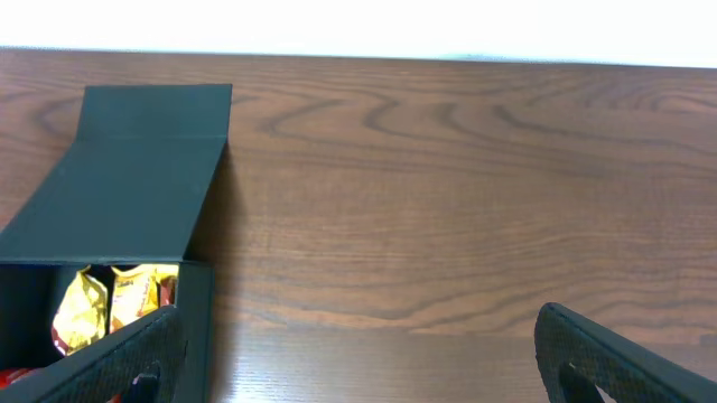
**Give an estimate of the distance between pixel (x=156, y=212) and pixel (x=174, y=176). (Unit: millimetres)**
~54 millimetres

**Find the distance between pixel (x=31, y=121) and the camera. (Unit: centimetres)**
~48.3 centimetres

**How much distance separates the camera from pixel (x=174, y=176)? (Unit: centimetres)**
~42.1 centimetres

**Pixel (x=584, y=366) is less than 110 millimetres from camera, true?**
yep

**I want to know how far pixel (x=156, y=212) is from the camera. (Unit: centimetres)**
~38.5 centimetres

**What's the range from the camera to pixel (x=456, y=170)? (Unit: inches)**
~17.9 inches

